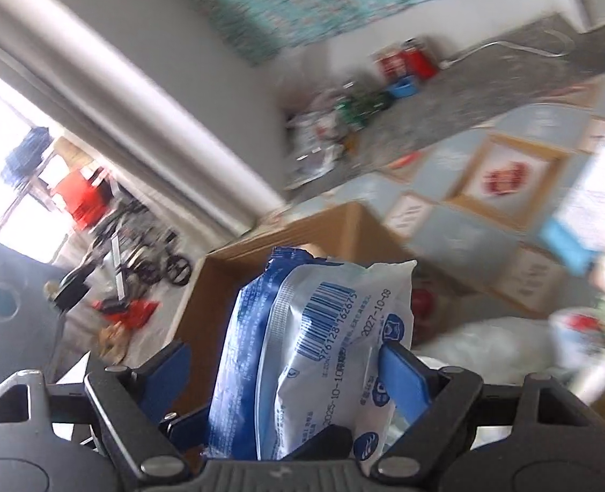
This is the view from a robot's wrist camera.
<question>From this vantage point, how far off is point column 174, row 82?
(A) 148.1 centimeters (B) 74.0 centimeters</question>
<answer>A</answer>
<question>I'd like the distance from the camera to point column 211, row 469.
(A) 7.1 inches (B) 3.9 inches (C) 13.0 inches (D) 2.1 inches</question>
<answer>D</answer>
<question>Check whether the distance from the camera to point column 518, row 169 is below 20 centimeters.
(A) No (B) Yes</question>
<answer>A</answer>
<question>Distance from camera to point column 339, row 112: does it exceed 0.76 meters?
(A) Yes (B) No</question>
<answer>A</answer>
